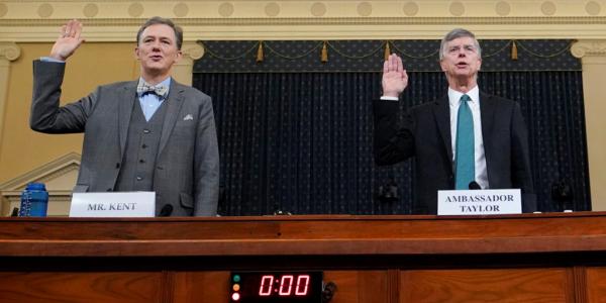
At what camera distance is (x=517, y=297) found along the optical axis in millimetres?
1583

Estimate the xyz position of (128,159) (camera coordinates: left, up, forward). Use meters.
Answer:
(0.53, -0.02, 2.43)

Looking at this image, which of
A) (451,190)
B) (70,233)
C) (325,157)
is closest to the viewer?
(70,233)

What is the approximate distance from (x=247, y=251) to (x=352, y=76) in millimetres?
6220

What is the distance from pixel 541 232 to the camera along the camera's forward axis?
1.69 metres

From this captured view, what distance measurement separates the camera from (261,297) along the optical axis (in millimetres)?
1590

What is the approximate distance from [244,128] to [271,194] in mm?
701

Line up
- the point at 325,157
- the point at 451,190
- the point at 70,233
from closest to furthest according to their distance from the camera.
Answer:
1. the point at 70,233
2. the point at 451,190
3. the point at 325,157

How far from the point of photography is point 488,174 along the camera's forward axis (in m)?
2.36

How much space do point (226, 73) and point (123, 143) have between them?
5.40m

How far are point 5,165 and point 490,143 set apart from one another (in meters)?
6.21

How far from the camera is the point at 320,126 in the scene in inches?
301

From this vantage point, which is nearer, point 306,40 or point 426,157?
point 426,157

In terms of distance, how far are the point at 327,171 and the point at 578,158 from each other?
2327 mm

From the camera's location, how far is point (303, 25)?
7809mm

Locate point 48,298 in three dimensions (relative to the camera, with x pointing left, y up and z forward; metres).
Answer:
(0.52, -0.30, 1.63)

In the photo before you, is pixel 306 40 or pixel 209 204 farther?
pixel 306 40

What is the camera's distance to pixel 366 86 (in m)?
7.70

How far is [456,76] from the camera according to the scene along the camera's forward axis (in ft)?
8.34

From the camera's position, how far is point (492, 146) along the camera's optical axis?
7.89 ft

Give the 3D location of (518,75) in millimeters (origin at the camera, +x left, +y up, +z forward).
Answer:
(-2063, 729, 7617)

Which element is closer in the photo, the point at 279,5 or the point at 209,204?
the point at 209,204

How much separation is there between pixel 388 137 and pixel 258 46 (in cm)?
553
